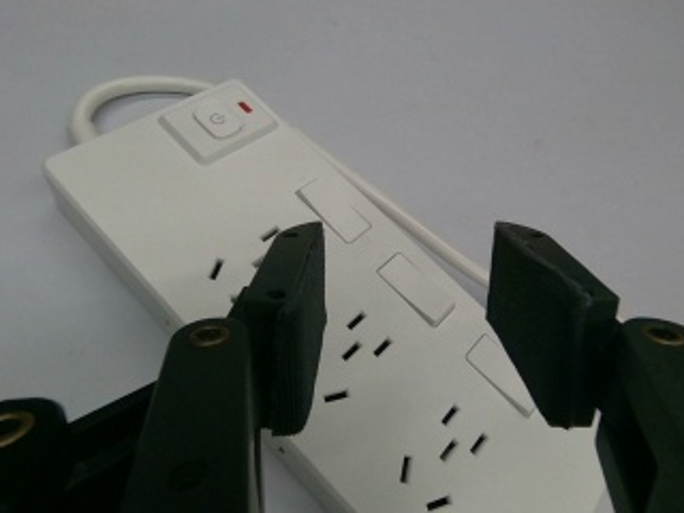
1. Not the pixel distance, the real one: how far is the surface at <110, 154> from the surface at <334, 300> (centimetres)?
About 9.8 cm
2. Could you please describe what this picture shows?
A white power strip with its cord lies on a plain pale grey surface, seen between the dark jaws of a gripper.
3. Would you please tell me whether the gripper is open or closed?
It is open.
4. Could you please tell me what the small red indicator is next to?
The small red indicator is next to the power button.
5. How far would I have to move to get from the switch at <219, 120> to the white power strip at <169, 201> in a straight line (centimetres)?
About 4.2 cm
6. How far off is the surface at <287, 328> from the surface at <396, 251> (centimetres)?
About 10.7 cm
